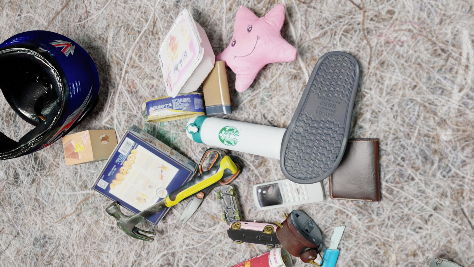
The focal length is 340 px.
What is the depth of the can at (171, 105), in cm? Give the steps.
Edge pixels: (146, 111), (203, 103)
True size ≈ 13.4 cm
Size in pixels = √((203 - 146)² + (111 - 103)²) = 58 px
Depth = focal length × true size / size in pixels = 340 × 13.4 / 58 = 78.6 cm
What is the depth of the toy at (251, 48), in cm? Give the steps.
Edge pixels: (215, 59), (284, 16)
True size ≈ 17.1 cm
Size in pixels = √((284 - 215)² + (59 - 16)²) = 81 px
Depth = focal length × true size / size in pixels = 340 × 17.1 / 81 = 71.8 cm
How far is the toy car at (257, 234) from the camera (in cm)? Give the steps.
Edge pixels: (227, 229), (276, 236)
True size ≈ 10.8 cm
Size in pixels = √((276 - 227)² + (236 - 229)²) = 49 px
Depth = focal length × true size / size in pixels = 340 × 10.8 / 49 = 74.9 cm
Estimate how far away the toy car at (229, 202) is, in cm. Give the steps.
Edge pixels: (224, 185), (233, 222)
True size ≈ 8.5 cm
Size in pixels = √((233 - 224)² + (222 - 185)²) = 38 px
Depth = focal length × true size / size in pixels = 340 × 8.5 / 38 = 76.1 cm
